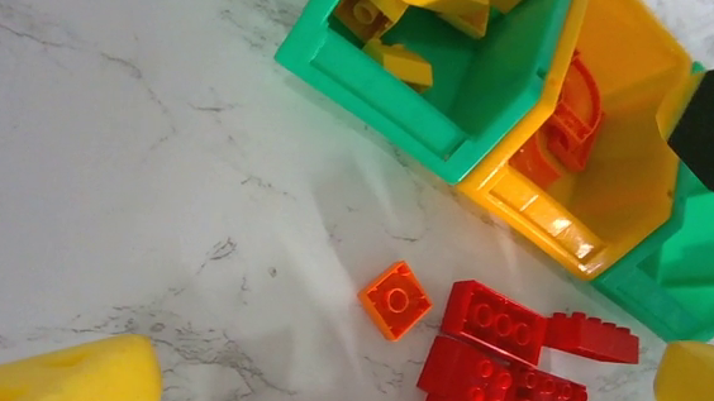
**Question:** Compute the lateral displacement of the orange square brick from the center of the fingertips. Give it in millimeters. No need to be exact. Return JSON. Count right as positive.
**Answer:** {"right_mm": -6}

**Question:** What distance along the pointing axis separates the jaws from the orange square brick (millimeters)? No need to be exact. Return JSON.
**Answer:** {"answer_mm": 144}

